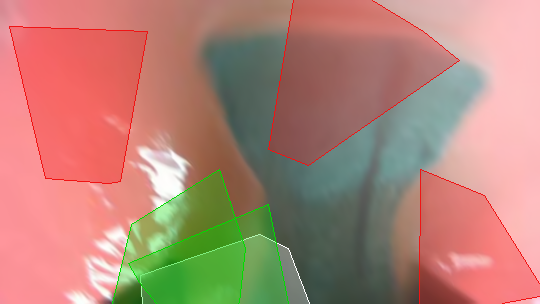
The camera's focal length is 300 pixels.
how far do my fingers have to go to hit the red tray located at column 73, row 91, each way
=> 5.1 centimeters left, 5.7 centimeters up, 0.1 centimeters back
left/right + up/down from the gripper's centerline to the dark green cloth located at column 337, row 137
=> 1.2 centimeters right, 4.7 centimeters up
